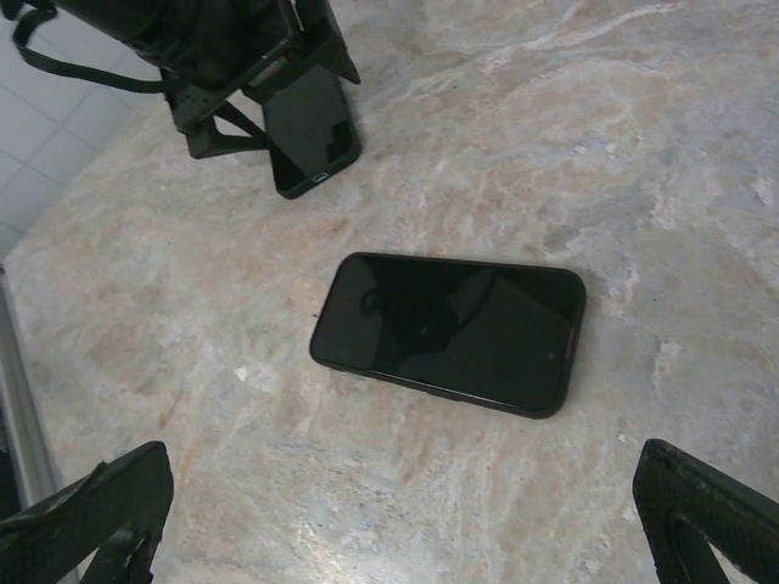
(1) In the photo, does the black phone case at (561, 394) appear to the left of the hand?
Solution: No.
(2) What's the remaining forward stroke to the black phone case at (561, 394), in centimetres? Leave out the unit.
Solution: 10.1
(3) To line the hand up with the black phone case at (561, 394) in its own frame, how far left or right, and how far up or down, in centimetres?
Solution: 7.1 to the right, 6.1 down
